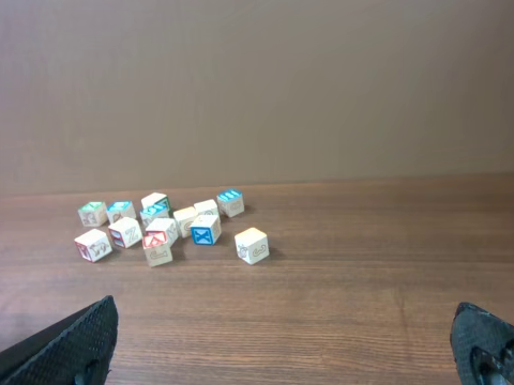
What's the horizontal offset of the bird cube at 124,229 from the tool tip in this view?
Maybe 22.1 cm to the left.
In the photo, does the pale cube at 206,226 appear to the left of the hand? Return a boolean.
true
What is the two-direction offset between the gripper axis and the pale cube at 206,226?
It's 10.6 cm to the left and 16.1 cm down.
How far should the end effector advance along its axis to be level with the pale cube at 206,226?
32.4 cm along the approach axis.
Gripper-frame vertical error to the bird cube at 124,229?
Move 17.3 cm down.
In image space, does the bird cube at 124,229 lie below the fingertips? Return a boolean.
False.
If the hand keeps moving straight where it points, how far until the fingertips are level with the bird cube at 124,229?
Around 33.5 cm to go.
